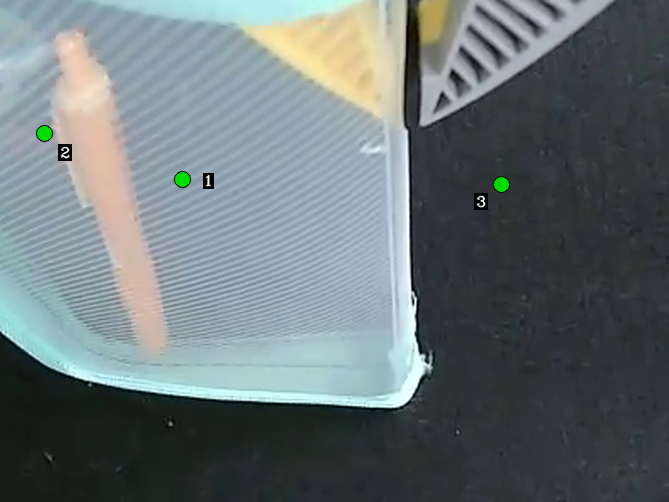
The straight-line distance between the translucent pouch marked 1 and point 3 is 0.114 m.
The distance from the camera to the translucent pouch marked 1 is 0.215 m.
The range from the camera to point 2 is 0.211 m.
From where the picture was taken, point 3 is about 0.267 m away.
